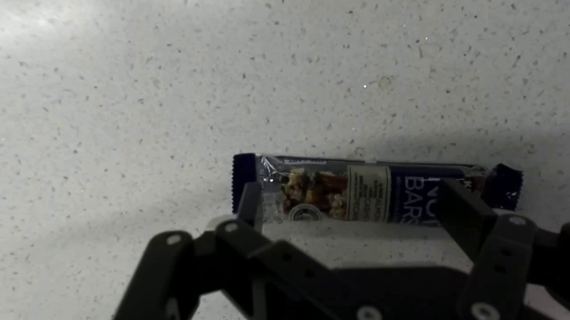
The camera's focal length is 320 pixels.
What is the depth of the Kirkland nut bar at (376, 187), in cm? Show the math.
Real size ≈ 3.4 cm
Edges: (375, 221), (378, 162)
Apparent size = √((378 - 375)² + (221 - 162)²) = 59 px
Depth = focal length · real size / apparent size = 320 · 3.4 / 59 = 18.4 cm
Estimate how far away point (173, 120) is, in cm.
19.9
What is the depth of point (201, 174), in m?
0.206
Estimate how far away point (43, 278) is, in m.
0.235
